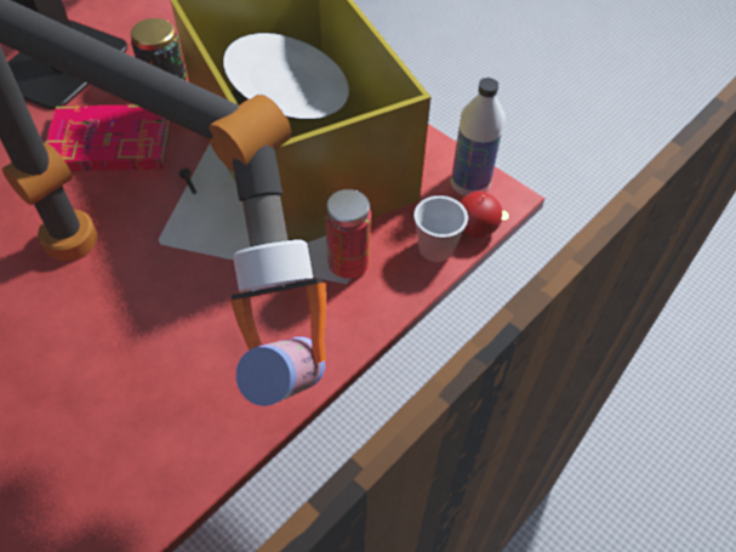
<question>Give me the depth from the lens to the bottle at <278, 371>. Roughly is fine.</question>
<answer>0.7 m</answer>
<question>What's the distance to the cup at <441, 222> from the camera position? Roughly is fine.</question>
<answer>1.2 m</answer>
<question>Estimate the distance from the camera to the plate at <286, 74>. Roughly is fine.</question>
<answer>1.2 m</answer>
